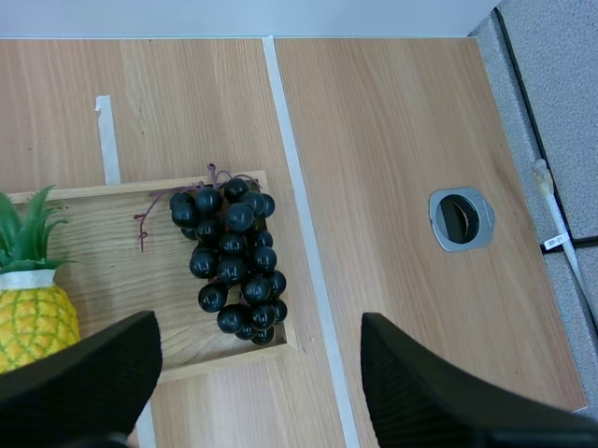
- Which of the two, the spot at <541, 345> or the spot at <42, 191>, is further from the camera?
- Ranking the spot at <541, 345> and the spot at <42, 191> by depth, the farther comes out as the spot at <541, 345>.
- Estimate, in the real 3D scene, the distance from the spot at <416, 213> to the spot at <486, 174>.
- The straight-line distance between the spot at <416, 213> and the spot at <486, 174> is 0.108 m.
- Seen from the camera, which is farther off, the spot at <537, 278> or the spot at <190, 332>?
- Comparing the spot at <190, 332> and the spot at <537, 278>, the more distant object is the spot at <537, 278>.
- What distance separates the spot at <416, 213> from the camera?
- In camera coordinates, the spot at <416, 213> has a depth of 0.382 m.
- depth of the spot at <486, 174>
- Measured from the camera, the spot at <486, 174> is 0.414 m away.
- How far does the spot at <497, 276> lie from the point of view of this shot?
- Seen from the camera, the spot at <497, 276> lies at a depth of 0.391 m.
